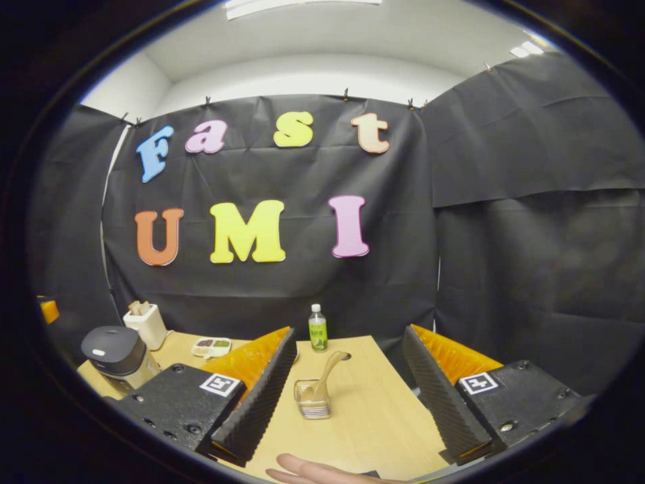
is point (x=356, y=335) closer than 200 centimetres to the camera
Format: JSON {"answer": true}
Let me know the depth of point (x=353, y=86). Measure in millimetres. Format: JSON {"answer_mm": 931}
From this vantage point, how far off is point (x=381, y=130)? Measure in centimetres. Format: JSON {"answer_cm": 92.0}
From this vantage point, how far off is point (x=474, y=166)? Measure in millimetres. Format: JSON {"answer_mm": 636}
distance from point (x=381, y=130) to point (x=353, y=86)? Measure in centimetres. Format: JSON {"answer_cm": 41.1}
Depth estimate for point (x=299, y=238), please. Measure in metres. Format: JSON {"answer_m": 0.902}
